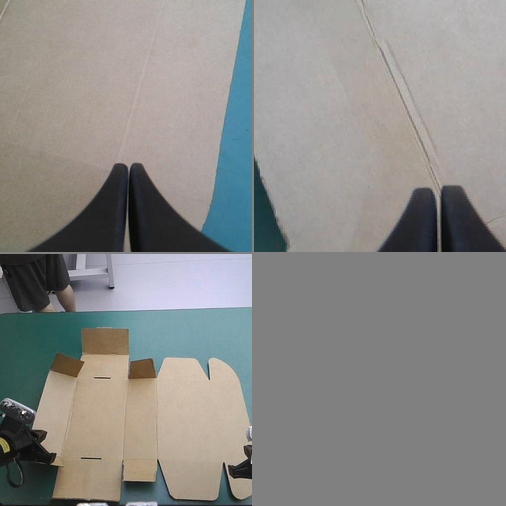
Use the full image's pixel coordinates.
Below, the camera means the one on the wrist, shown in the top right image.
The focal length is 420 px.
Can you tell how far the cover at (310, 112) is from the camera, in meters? 0.298 m
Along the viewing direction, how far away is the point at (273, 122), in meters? 0.299 m
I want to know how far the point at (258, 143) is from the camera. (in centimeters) 29.7 cm
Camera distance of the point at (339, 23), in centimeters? 31.2 cm
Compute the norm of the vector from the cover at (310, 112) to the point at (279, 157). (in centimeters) 3.6 cm
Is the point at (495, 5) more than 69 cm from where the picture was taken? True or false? false
